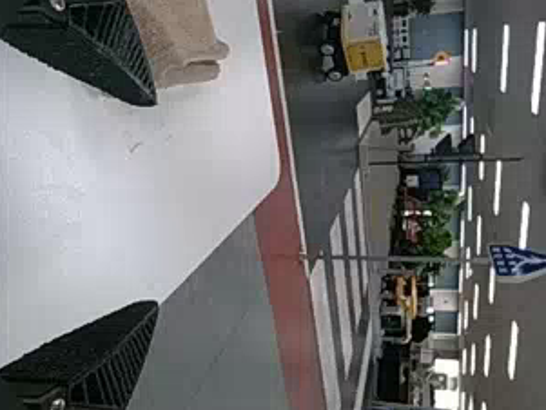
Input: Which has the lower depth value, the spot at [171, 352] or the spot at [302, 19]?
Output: The spot at [171, 352]
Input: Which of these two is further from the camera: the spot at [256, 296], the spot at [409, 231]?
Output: The spot at [409, 231]
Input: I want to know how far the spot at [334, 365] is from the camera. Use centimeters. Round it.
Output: 467 centimeters
